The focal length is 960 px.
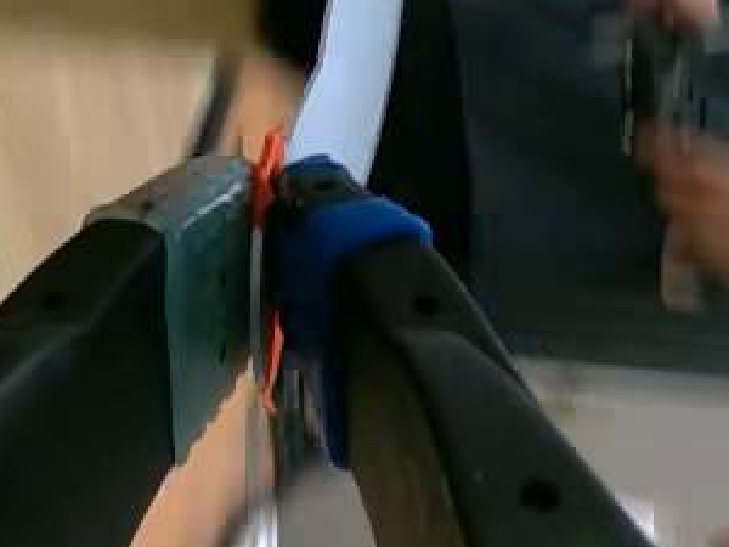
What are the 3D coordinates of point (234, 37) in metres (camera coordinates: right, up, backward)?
(-0.022, 0.040, -0.157)

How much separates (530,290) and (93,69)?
0.549m

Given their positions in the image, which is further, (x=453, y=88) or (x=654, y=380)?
(x=453, y=88)

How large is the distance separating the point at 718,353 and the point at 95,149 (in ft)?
1.995

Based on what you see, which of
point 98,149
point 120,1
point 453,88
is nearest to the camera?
point 120,1

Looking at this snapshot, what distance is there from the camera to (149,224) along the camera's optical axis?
9.2 centimetres

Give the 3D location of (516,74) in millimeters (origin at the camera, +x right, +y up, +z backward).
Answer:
(148, 195, -917)

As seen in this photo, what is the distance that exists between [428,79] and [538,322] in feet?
0.939

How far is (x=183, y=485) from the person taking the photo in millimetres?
528

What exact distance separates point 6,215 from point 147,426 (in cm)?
20.6

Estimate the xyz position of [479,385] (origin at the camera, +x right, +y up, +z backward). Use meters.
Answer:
(0.009, -0.008, -0.075)

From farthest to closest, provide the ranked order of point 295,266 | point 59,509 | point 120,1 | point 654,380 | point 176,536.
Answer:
1. point 654,380
2. point 176,536
3. point 120,1
4. point 295,266
5. point 59,509

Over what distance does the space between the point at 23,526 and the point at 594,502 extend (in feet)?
0.138

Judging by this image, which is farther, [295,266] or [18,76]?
[18,76]

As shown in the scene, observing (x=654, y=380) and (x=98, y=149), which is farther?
(x=654, y=380)

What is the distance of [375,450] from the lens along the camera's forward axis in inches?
3.50

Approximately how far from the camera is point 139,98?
0.384 meters

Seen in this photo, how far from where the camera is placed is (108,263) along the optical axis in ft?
0.284

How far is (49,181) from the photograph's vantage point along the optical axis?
306 mm

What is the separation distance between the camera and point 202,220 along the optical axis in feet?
0.320

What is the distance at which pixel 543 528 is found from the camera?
0.205ft

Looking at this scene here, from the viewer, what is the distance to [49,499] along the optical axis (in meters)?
0.077

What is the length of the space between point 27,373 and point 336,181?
4.3cm
